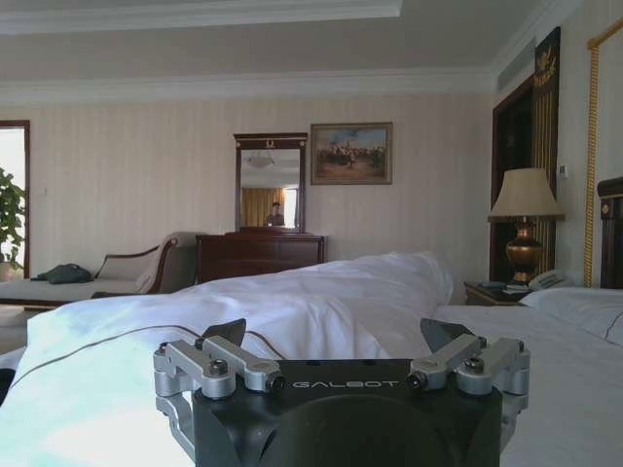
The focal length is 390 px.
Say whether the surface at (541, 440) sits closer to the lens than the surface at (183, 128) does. yep
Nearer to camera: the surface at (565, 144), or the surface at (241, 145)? the surface at (565, 144)
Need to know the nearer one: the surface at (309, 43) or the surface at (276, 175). the surface at (309, 43)
